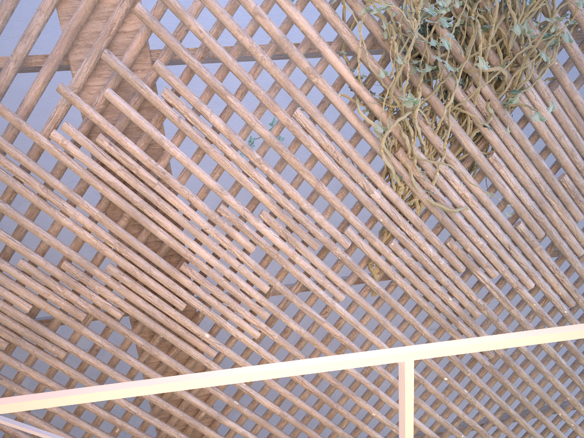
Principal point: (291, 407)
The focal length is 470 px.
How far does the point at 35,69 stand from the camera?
147cm

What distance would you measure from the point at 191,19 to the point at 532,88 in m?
1.20

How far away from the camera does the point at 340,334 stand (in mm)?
1874

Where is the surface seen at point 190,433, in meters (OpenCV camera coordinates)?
(-0.42, 0.11, 1.95)

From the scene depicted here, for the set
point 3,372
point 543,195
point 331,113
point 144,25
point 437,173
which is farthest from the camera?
point 3,372

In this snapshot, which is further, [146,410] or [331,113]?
[146,410]

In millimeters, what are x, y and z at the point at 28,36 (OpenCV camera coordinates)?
(-771, -1087, 1375)

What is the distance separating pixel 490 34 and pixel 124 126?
1245 mm

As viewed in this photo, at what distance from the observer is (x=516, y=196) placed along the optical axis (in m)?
1.85

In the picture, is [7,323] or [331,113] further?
[331,113]

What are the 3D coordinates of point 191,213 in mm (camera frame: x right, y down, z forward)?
(-339, -660, 1590)

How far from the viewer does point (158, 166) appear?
1522 millimetres

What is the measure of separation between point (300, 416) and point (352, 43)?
2.43 meters

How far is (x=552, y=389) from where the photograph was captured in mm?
2295

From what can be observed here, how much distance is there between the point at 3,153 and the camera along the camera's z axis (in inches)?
57.8

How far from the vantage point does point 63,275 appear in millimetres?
1576

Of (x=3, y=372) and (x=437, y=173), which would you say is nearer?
(x=437, y=173)

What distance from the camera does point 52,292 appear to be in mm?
1590

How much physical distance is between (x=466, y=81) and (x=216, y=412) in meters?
1.50

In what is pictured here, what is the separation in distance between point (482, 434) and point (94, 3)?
215cm

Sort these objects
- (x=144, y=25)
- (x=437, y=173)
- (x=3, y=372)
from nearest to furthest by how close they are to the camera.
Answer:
(x=144, y=25), (x=437, y=173), (x=3, y=372)

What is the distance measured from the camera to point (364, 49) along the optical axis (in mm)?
1505

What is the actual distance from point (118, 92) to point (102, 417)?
3.60ft
